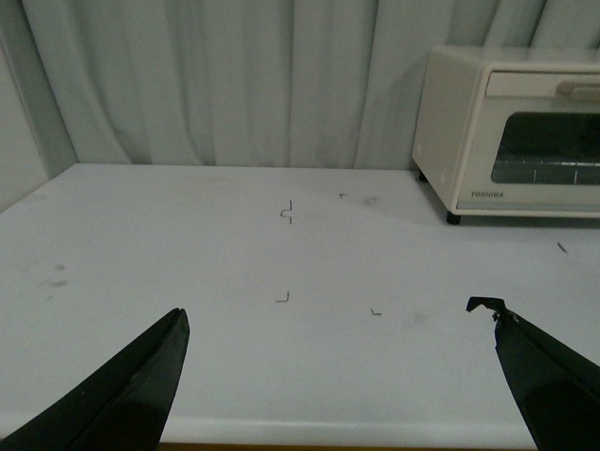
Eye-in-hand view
more distant of point (286, 186) / point (31, 299): point (286, 186)
more distant of point (44, 292) / point (454, 27): point (454, 27)
more distant of point (378, 84) / point (541, 370): point (378, 84)
depth at point (18, 78): 567 millimeters
